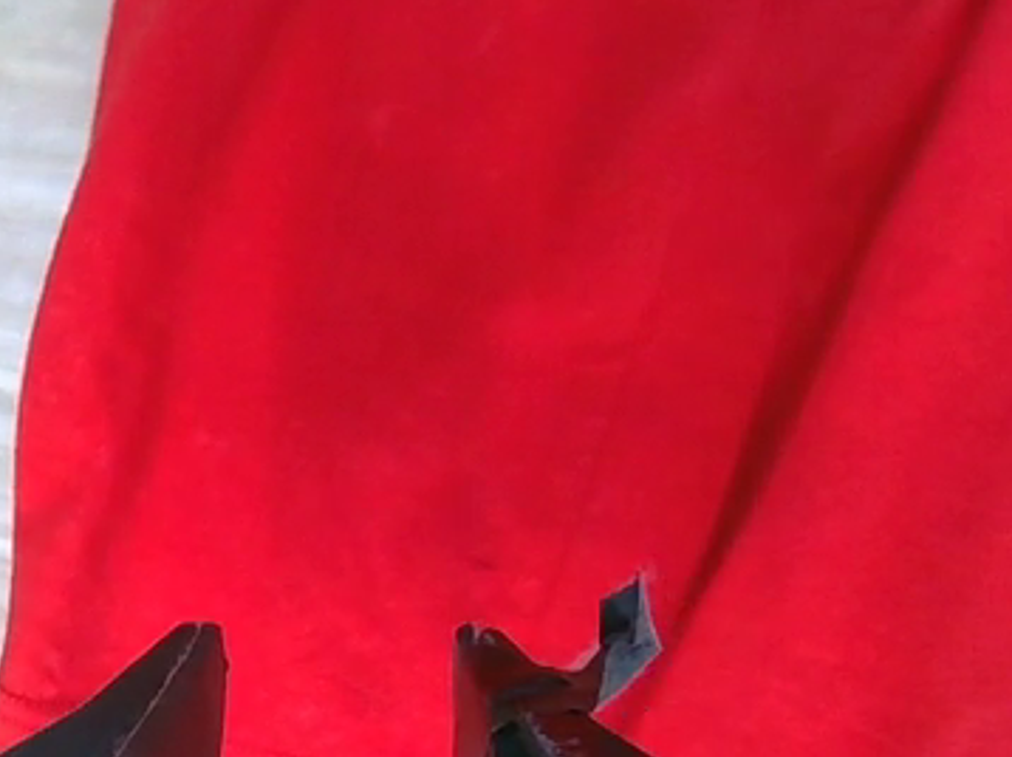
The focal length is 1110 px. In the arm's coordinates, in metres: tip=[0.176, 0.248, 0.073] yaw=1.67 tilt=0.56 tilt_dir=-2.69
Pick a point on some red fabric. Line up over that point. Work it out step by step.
Red fabric: at (756, 233)
Spot straight below the gripper: (409, 516)
Gap right in the image ≈ 0.055 m
Gap up in the image ≈ 0.053 m
Image right, in the arm's axes = (cos(yaw), sin(yaw)) = (cos(1.67), sin(1.67)) = (-0.099, 0.995)
Image up, in the arm's axes = (-sin(yaw), cos(yaw)) = (-0.995, -0.099)
Move = gap right × image right + gap up × image up = 0.055 × (-0.099, 0.995) + 0.053 × (-0.995, -0.099) = (-0.058, 0.049) m
Goal = tip + move = (0.176, 0.248) + (-0.058, 0.049) = (0.118, 0.297) m
Length of the move = √((-0.058)² + 0.049²) = 0.076 m
Lined up before the move (within 0.02 m)? 0.076 ≥ 0.02, so no
